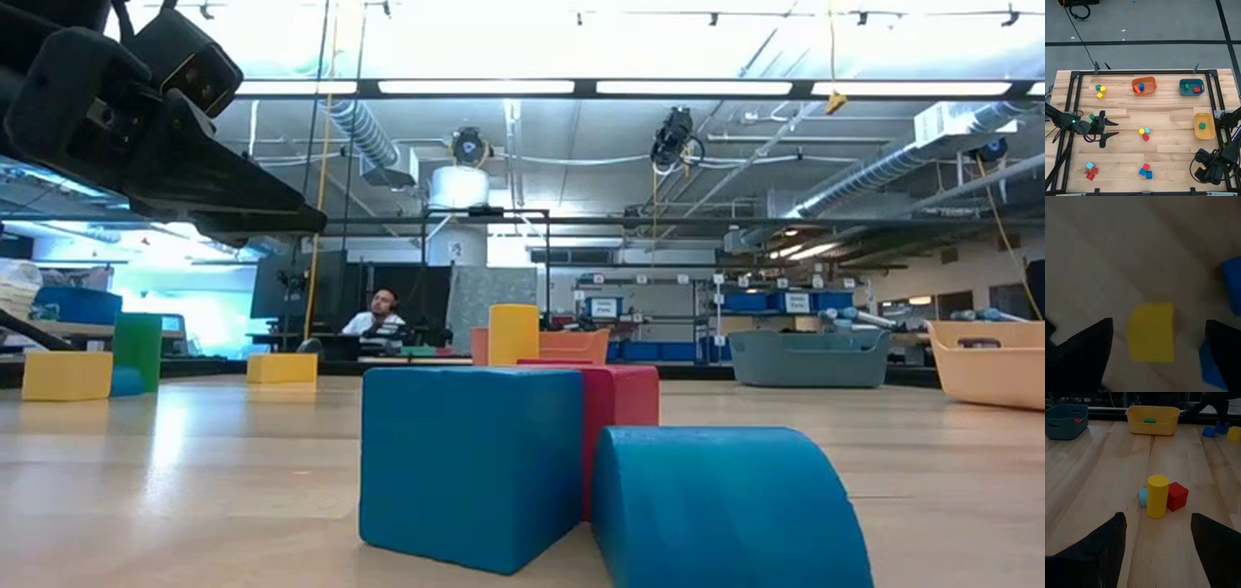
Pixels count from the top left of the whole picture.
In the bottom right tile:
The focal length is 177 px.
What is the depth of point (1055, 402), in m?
3.040
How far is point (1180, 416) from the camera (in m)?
0.592
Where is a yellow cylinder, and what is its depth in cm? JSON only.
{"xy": [1157, 495], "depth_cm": 23.4}
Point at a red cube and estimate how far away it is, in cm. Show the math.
Pixel: (1177, 496)
Edges: (1176, 510), (1179, 484)
Size in the image = sqrt((1179 - 1176)**2 + (510 - 484)**2) = 26 px
Real size ~ 4.0 cm
Distance = focal length * real size / size in the image = 177 * 4.0 / 26 = 27.2 cm
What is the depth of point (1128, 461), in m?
0.393
